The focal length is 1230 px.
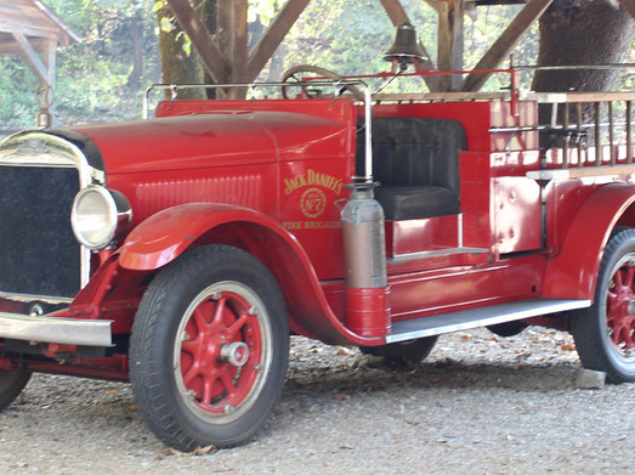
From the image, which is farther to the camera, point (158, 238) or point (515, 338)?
point (515, 338)

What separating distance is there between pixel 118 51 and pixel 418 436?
30077 mm

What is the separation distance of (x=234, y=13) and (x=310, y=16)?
73.1 ft

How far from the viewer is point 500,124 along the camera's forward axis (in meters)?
6.21

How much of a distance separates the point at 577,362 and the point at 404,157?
72.8 inches

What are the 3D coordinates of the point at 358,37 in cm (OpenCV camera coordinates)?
(106, -516, 3140)

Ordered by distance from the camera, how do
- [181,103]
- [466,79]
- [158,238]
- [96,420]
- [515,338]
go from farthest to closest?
[466,79], [515,338], [181,103], [96,420], [158,238]

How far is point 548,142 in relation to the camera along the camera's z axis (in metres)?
6.45

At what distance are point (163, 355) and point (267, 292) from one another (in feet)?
1.94

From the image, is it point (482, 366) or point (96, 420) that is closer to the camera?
point (96, 420)

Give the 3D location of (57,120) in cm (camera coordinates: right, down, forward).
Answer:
(-618, -279, 2950)

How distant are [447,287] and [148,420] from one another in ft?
6.33

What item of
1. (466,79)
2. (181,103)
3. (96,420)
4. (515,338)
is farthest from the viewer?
(466,79)

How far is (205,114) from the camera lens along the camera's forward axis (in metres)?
6.12

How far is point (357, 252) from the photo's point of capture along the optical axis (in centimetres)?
547

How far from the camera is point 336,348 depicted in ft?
26.0

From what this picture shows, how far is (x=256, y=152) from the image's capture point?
18.1ft

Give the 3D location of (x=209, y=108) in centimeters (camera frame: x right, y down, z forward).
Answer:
(-57, -68, 645)

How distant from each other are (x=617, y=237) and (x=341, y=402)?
72.1 inches

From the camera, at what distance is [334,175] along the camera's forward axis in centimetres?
574

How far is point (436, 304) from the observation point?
6066 millimetres

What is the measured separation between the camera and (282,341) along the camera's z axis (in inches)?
204

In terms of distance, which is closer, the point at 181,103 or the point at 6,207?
the point at 6,207
